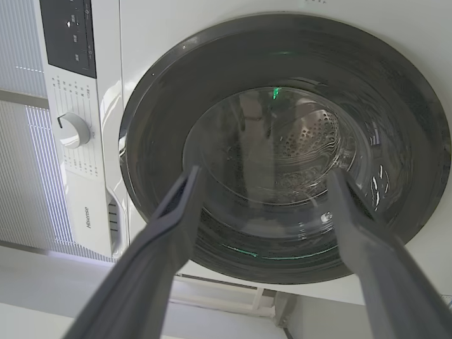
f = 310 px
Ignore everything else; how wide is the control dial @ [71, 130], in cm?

5.1 centimetres.

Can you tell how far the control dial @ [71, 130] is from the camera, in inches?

17.3 inches.

